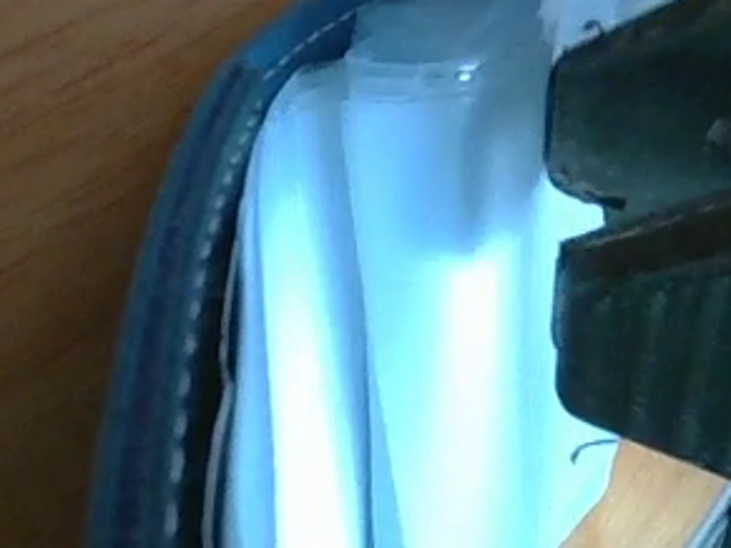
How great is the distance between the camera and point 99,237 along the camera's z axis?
76 mm

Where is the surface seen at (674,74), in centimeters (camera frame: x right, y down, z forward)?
(2.6, -1.7, 9.3)

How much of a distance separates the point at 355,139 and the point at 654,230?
0.026m

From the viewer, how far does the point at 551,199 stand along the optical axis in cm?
10.7

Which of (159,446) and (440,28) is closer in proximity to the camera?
(159,446)

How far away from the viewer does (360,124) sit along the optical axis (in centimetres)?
8.5

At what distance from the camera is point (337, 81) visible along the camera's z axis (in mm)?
86

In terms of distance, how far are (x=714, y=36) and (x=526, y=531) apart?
0.065 metres

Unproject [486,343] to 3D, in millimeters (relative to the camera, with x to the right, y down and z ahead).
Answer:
(12, 7, 104)

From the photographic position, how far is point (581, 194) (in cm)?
10.5

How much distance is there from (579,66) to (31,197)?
51 millimetres

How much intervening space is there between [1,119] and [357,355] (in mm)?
42

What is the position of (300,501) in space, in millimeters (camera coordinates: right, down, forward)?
(-6, 21, 91)

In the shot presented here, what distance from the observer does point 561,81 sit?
0.095 m

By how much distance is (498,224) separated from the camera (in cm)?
9.9

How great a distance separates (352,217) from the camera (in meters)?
0.088

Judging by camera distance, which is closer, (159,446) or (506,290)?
(159,446)

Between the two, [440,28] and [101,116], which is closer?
[101,116]

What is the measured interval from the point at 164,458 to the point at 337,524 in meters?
0.033

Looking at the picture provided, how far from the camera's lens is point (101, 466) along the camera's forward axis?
6.9 centimetres
